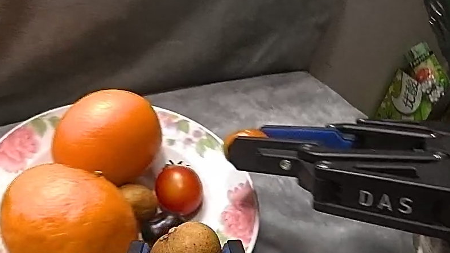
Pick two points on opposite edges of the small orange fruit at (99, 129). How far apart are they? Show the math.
Real size ≈ 6.4 cm
Edges: (64, 116), (157, 151)
Size in the image = √((157 - 64)² + (151 - 116)²) = 99 px
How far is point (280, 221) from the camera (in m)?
0.246
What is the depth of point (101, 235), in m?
0.145
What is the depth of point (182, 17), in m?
0.315
